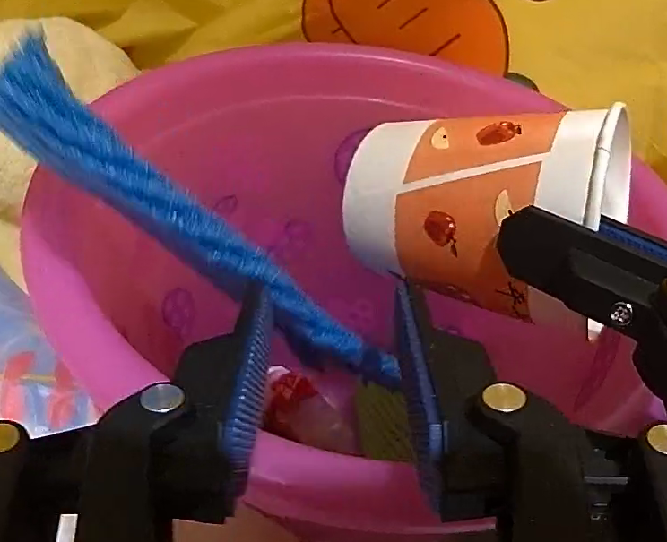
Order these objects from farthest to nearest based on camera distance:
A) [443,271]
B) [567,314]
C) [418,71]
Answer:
[418,71], [443,271], [567,314]

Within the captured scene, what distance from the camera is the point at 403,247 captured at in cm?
16.2

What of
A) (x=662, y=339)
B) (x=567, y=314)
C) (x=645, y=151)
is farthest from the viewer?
(x=645, y=151)

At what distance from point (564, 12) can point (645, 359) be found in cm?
30.8

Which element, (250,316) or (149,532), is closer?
(149,532)

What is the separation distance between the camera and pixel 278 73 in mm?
257

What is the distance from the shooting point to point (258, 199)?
296mm

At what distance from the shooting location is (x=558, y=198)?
0.413 ft

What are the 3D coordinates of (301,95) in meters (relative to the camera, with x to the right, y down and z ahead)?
(-0.016, -0.090, 0.269)

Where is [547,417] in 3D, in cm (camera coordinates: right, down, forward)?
(3.1, 2.3, 7.5)

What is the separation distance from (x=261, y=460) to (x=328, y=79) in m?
0.22

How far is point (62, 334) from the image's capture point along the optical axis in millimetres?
117

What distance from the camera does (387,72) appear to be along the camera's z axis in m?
0.27

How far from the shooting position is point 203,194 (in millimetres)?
266

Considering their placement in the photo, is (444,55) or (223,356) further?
(444,55)

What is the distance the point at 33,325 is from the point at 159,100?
108 mm

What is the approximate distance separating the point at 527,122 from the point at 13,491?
0.14 meters

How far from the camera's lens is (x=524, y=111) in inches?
9.89

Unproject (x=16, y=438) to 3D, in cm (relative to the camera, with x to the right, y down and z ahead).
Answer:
(-4.6, 2.7, 6.9)

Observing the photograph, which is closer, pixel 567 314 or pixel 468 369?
pixel 468 369

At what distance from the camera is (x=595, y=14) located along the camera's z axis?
30.4 centimetres

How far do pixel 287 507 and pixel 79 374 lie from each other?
0.176 ft
